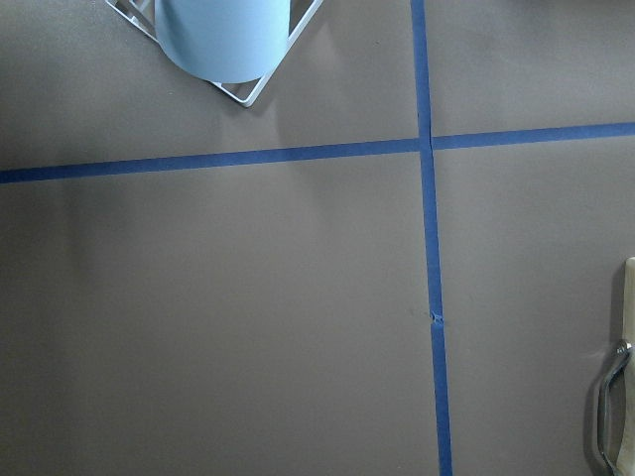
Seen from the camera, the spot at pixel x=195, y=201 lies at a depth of 36 centimeters.
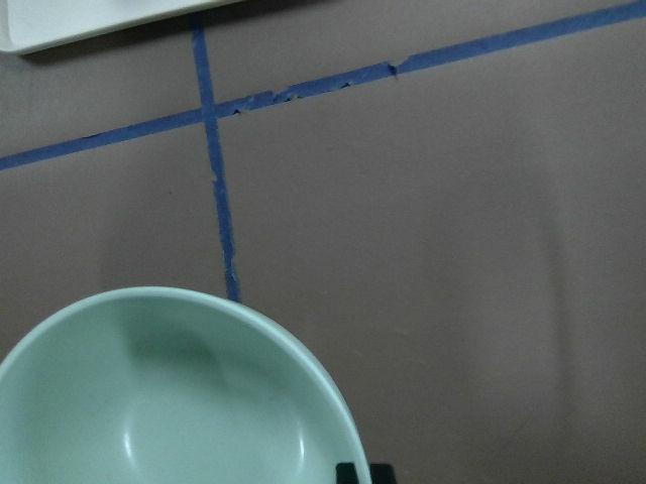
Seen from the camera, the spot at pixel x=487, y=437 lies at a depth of 27 centimeters.
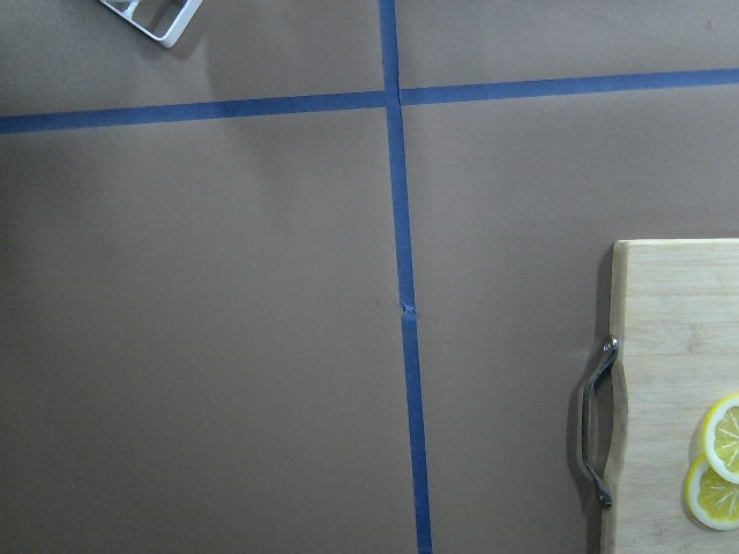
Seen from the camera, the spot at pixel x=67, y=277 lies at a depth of 33 centimeters.
